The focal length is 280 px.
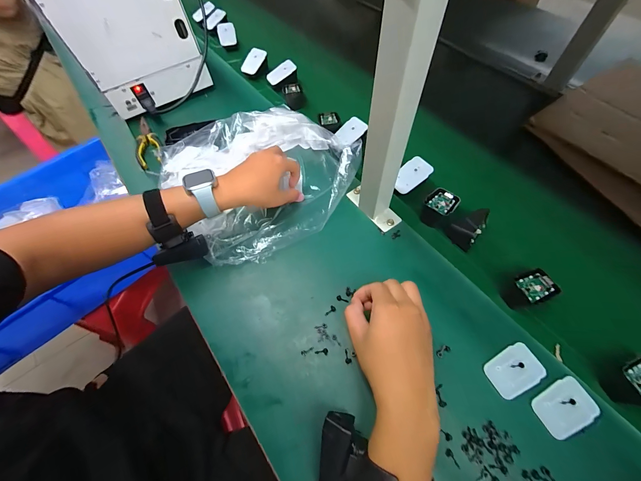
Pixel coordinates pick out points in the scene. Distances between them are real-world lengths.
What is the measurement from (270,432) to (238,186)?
30.8 cm

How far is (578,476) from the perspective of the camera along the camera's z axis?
0.307 metres

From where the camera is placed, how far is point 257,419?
13.21 inches

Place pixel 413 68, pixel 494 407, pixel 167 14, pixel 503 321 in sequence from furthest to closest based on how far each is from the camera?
1. pixel 167 14
2. pixel 503 321
3. pixel 494 407
4. pixel 413 68

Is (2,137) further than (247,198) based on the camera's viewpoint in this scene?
Yes

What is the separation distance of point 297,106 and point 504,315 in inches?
22.21

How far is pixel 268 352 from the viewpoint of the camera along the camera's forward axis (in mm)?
375

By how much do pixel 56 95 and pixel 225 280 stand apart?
123.6 cm

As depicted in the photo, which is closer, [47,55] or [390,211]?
[390,211]

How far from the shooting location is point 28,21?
36.84 inches

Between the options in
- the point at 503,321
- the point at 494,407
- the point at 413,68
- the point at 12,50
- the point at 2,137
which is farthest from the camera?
the point at 2,137

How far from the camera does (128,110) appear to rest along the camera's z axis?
0.601 m

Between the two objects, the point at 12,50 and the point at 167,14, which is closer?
the point at 167,14

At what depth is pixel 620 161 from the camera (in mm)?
513

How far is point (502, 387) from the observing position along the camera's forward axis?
341mm

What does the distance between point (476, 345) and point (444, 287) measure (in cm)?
8.3

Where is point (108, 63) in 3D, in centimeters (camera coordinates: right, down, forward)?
(-39.9, -33.3, 53.1)

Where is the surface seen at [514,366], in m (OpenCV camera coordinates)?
(0.244, 0.158, 0.353)

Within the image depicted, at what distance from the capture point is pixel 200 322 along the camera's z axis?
399 millimetres

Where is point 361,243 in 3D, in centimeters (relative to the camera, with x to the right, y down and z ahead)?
(6.5, 0.5, 45.5)

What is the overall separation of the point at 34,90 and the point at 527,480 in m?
1.729

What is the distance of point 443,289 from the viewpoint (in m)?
0.402

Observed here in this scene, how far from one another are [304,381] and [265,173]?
28.3 cm
